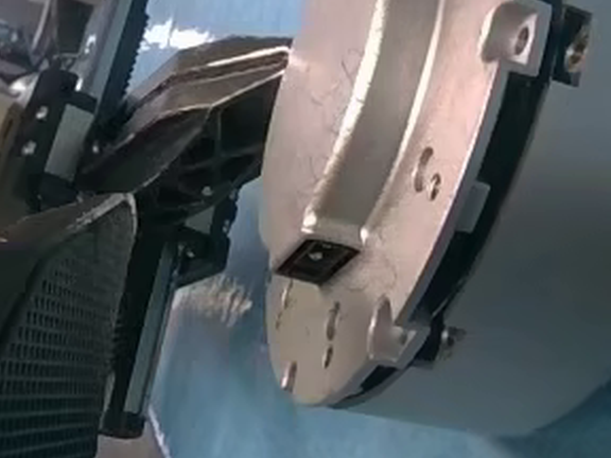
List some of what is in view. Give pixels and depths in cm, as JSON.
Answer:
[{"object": "housing", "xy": [609, 81], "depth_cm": 8.7}]

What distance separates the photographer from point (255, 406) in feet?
0.761

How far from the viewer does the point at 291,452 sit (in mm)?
209

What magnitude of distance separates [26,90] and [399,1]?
129mm

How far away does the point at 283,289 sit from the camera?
13.1 cm

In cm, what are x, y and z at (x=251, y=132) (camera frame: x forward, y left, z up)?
(16.2, 1.0, 1.9)

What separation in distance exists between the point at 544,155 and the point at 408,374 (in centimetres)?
3.1

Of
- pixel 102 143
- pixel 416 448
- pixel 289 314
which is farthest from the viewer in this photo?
pixel 102 143

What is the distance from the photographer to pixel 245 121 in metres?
0.160

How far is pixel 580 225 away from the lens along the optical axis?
89mm

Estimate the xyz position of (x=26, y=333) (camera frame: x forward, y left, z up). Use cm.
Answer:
(7.2, 2.3, -0.9)

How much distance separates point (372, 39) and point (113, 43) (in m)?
0.118

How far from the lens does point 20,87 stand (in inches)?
8.23

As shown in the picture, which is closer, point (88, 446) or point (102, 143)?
point (88, 446)

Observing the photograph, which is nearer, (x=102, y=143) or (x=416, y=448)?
(x=416, y=448)

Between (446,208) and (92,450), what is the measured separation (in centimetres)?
4.5

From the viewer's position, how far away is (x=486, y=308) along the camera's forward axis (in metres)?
0.094

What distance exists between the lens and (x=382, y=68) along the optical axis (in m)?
0.098
